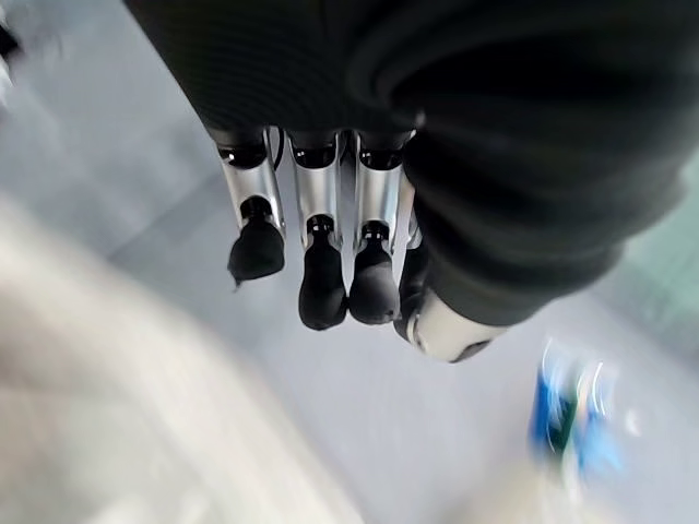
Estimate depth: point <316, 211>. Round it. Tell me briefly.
Roughly 15 centimetres from the viewpoint.
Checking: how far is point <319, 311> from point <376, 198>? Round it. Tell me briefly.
Somewhere around 5 centimetres.
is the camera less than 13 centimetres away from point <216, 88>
yep
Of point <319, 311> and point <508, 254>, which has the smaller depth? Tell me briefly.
Point <508, 254> is closer.
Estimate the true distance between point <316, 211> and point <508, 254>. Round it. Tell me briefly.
About 10 centimetres.
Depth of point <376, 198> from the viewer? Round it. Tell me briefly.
Roughly 13 centimetres from the viewpoint.
